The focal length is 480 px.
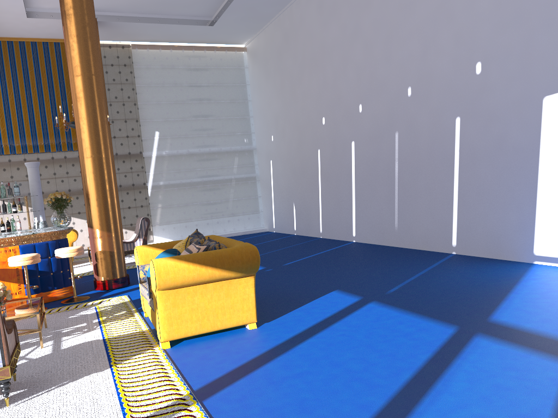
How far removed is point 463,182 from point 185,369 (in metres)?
5.33

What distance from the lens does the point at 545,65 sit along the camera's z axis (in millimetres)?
5982

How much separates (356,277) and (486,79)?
3.34m

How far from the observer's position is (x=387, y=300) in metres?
5.33

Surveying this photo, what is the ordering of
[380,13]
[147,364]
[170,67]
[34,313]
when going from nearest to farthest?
[147,364] < [34,313] < [380,13] < [170,67]

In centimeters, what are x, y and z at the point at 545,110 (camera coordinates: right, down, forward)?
(321, -130, 606)

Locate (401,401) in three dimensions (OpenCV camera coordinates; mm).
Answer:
(682, 1135, 2927)

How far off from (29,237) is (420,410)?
6189mm

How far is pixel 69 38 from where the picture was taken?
7.41 m

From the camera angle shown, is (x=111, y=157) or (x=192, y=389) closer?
(x=192, y=389)

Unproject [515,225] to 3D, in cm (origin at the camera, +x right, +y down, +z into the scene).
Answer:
(312, 16, 667)

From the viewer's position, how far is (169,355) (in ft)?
13.8

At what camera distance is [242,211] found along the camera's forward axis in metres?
15.0

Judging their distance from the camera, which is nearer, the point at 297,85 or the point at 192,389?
the point at 192,389

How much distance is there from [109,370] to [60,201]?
4.20 meters

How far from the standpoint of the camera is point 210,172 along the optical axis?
1459 cm

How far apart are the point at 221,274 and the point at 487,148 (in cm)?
454

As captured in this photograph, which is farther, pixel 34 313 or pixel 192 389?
pixel 34 313

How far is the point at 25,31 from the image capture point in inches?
474

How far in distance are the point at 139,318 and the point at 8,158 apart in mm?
9266

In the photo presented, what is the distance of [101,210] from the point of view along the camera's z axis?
7.56m

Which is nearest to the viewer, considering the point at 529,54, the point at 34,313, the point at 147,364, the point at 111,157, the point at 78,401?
the point at 78,401

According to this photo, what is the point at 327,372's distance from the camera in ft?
11.5
